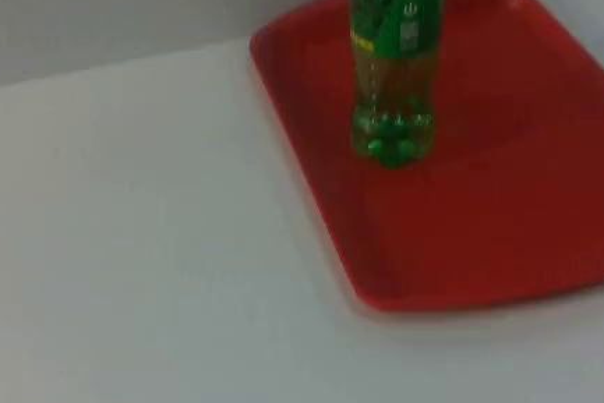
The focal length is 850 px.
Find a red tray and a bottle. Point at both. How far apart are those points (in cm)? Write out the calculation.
Red tray: pixel (548, 191), depth ≈ 60.0 cm
Bottle: pixel (396, 3), depth ≈ 52.4 cm
Difference in the image plane ≈ 15.5 cm
Depth difference = 60.0 − 52.4 = 7.6 cm
Total distance = √(difference in the image plane² + depth difference²) = √(15.5² + 7.6²) = 17.3 cm
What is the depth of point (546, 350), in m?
0.51
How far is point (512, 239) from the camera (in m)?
0.57
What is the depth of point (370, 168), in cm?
62.9
